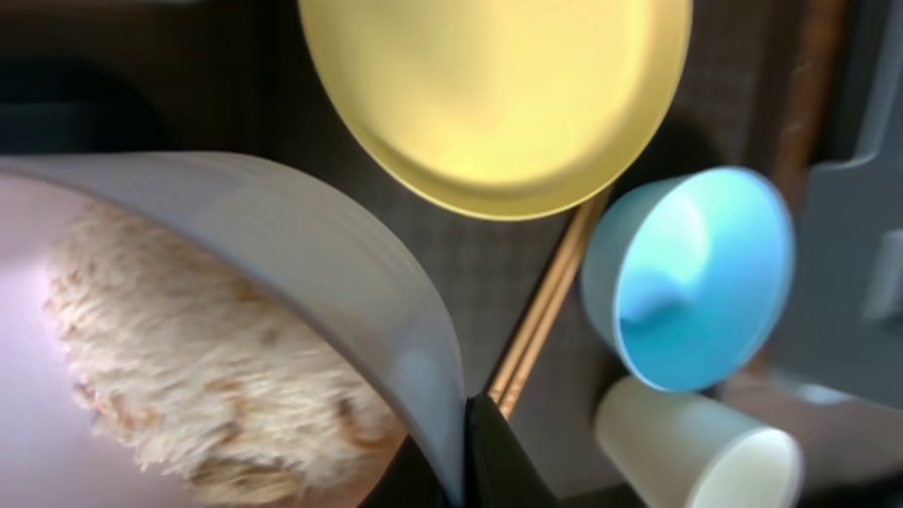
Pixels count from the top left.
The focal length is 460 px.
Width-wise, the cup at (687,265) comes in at 12.0 cm.
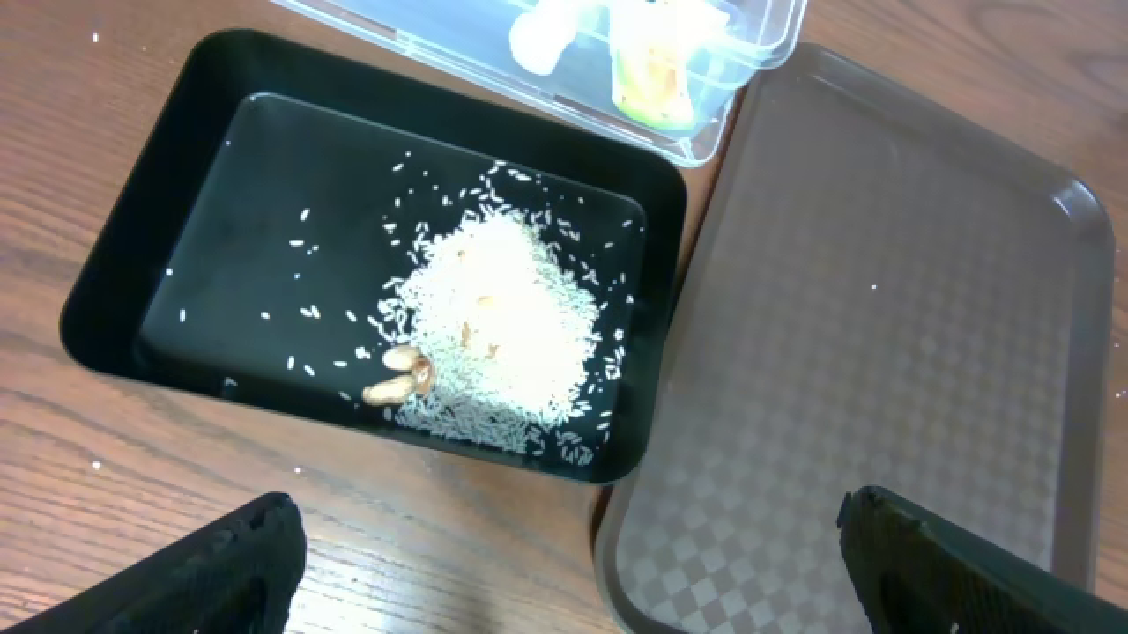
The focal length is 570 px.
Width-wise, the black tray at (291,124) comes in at 18.9 cm.
